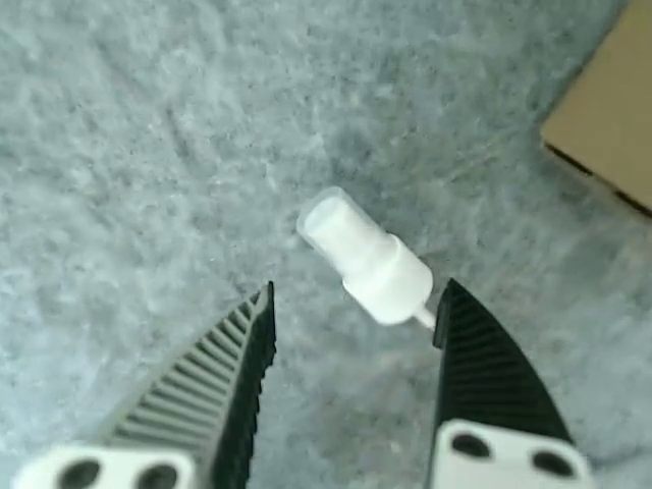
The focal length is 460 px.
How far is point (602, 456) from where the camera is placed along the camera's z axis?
0.643 ft

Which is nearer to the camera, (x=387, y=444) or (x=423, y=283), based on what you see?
(x=423, y=283)

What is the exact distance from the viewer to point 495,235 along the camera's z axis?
14.9 cm

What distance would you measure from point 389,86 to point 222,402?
9.3 centimetres

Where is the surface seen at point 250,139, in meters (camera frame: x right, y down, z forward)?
(-0.023, -0.034, 0.137)

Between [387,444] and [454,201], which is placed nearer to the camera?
[454,201]

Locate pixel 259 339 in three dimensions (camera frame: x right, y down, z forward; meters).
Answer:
(-0.017, 0.022, 0.114)

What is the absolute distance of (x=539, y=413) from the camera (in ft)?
0.280

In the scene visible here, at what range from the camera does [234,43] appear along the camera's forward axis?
125 mm

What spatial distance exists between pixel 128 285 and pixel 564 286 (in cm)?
15.2

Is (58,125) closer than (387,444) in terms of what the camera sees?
Yes

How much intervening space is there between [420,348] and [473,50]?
0.337 ft

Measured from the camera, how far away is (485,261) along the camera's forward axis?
154 millimetres

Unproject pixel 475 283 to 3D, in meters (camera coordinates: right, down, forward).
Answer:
(0.051, 0.010, 0.158)

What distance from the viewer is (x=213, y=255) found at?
0.516 ft

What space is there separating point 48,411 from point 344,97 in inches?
7.26

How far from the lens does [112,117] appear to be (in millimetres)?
136

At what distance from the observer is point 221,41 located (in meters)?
0.125

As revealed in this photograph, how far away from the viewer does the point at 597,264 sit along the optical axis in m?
0.149

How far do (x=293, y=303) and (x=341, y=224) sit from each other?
47mm

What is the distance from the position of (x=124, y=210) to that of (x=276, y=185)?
0.051 meters
